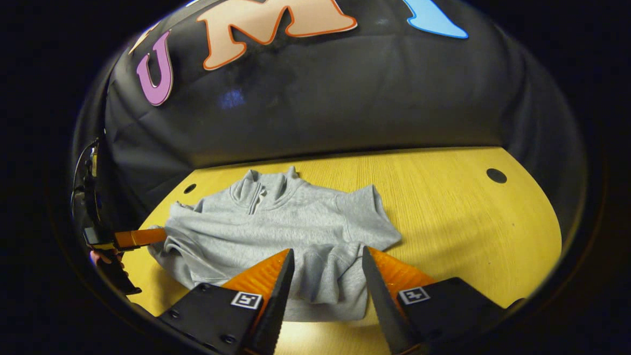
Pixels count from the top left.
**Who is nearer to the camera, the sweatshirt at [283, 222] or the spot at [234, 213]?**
the sweatshirt at [283, 222]

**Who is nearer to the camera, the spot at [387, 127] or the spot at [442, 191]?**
the spot at [442, 191]

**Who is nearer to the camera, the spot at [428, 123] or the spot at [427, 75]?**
the spot at [427, 75]

